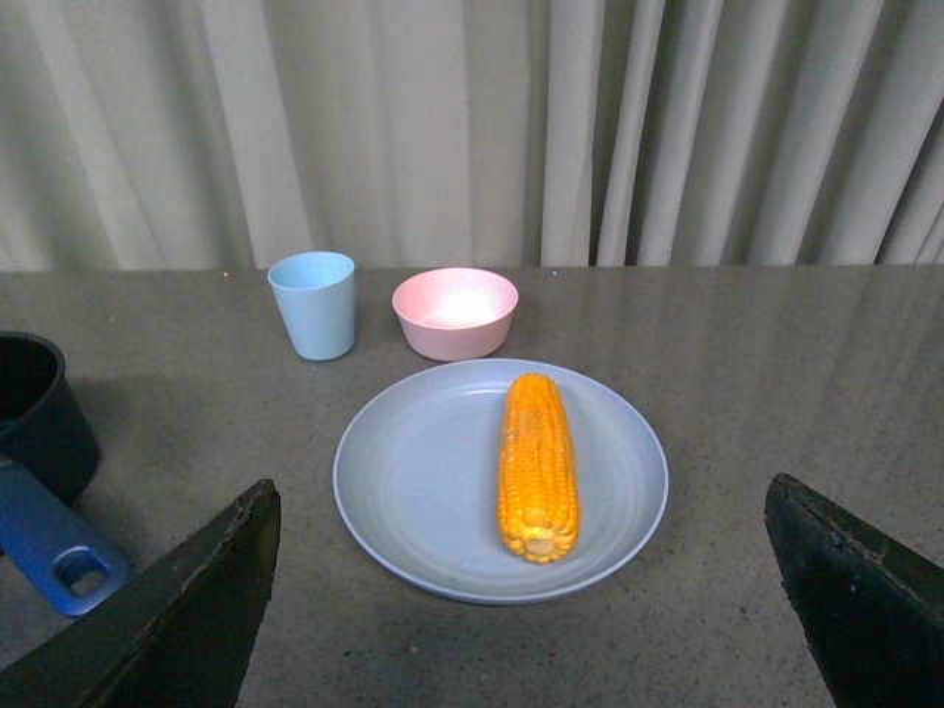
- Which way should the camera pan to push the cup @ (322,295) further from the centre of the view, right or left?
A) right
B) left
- A) right
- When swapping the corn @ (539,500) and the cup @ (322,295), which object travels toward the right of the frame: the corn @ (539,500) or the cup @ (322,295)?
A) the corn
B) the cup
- B) the cup
